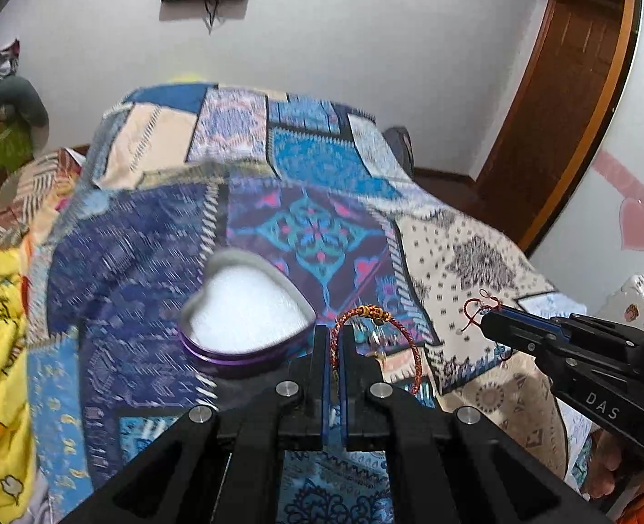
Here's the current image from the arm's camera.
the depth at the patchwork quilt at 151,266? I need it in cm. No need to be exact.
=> Approximately 23 centimeters
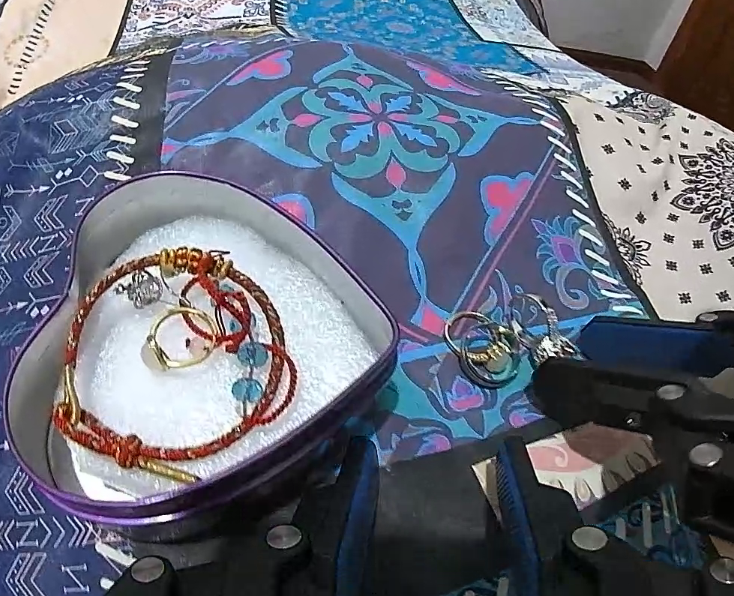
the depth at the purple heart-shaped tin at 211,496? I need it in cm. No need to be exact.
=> Approximately 9 centimeters
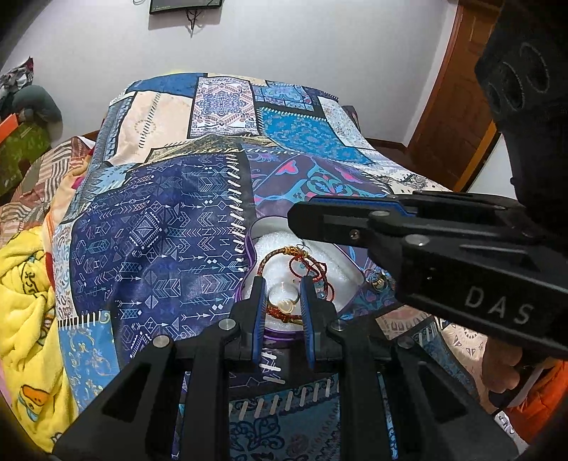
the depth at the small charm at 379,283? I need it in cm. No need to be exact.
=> Approximately 21 centimeters
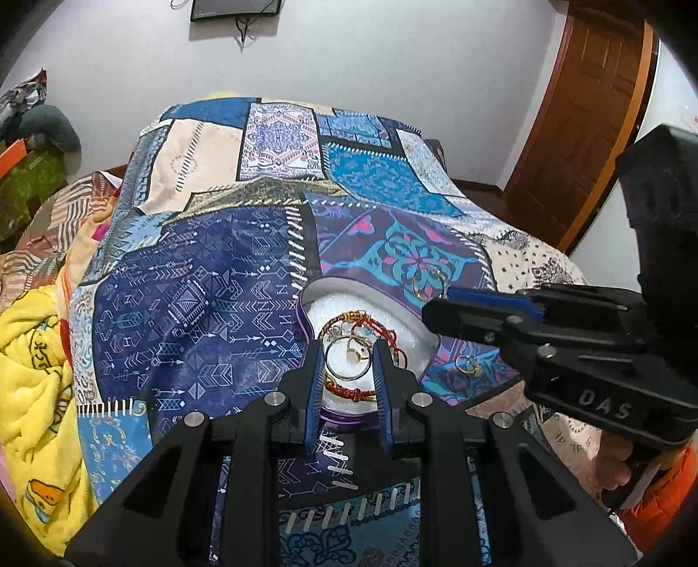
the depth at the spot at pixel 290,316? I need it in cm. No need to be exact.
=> Approximately 20 centimeters
